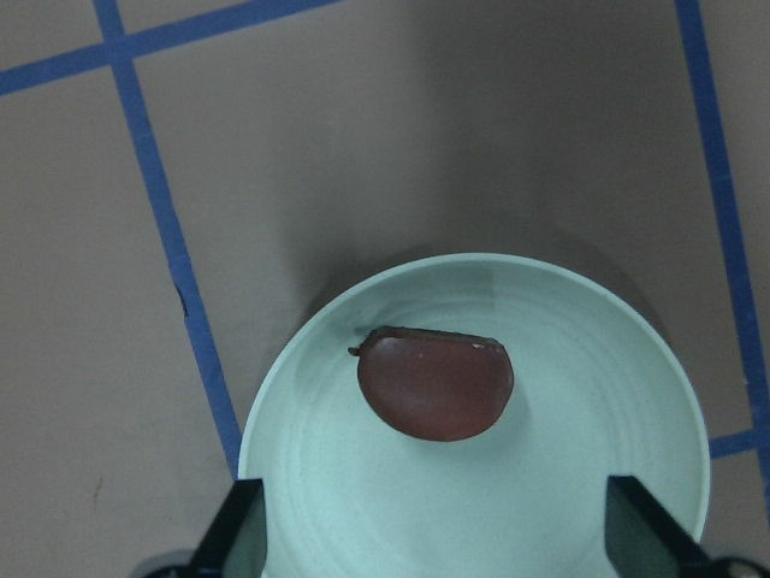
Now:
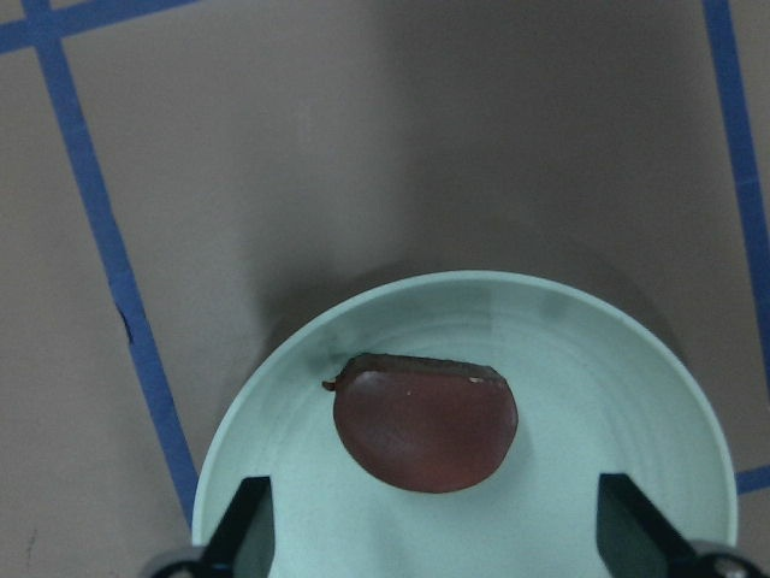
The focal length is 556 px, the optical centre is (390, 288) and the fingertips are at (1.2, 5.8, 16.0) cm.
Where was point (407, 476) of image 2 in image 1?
[420, 426]
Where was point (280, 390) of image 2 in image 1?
[312, 357]
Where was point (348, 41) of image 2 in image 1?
[375, 58]
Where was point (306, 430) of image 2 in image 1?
[333, 392]
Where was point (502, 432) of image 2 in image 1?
[500, 390]
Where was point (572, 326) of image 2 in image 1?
[564, 304]
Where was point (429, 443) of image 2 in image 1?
[438, 398]
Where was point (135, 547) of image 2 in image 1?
[185, 495]
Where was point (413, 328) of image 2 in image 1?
[426, 304]
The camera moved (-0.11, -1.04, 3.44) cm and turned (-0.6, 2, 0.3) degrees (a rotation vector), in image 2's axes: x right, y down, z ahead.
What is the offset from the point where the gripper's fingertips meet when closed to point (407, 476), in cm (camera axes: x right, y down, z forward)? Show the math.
In image 1: (420, 426)
Lens distortion: small
With the camera's turn undone = (420, 426) rotated by (0.6, -2, -0.3) degrees = (401, 420)
Parallax in y = 420 − 476 = -56 px
Pixels from centre = 420 − 288 = 132 px
Depth = (focal length × move down − pixels from centre × move ahead) / parallax = (556 × (-1.04) − 132 × 3.44) / (-56) = (-578.24 − 454.08) / (-56) = -1032.32 / (-56) = 18.4 cm
Right of the camera = (x − centre x) × depth / focal length = (407 − 390) × 18.4 / 556 = 0.6 cm
Down from the camera = (y − centre y) × depth / focal length = (476 − 288) × 18.4 / 556 = 6.2 cm
From the fingertips = (right, down, depth) − fingertips = (0.6, 6.2, 18.4) − (1.2, 5.8, 16.0) = (-0.6, 0.4, 2.4) cm
If I closed now, would that point be between the fingertips? no
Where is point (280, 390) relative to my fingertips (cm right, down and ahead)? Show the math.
In image 1: (312, 357)
Lens distortion: small
With the camera's turn undone = (312, 357) rotated by (0.6, -2, -0.3) degrees = (293, 352)
Parallax in y = 352 − 390 = -38 px
Pixels from centre = 352 − 288 = 64 px
Depth = (focal length × move down − pixels from centre × move ahead) / parallax = (556 × (-1.04) − 64 × 3.44) / (-38) = (-578.24 − 220.16) / (-38) = -798.4 / (-38) = 21.0 cm
Right of the camera = (x − centre x) × depth / focal length = (280 − 390) × 21.0 / 556 = -4.2 cm
Down from the camera = (y − centre y) × depth / focal length = (390 − 288) × 21.0 / 556 = 3.9 cm
From the fingertips = (right, down, depth) − fingertips = (-4.2, 3.9, 21.0) − (1.2, 5.8, 16.0) = (-5.4, -1.9, 5.0) cm
If I closed now, would that point be between the fingertips? no
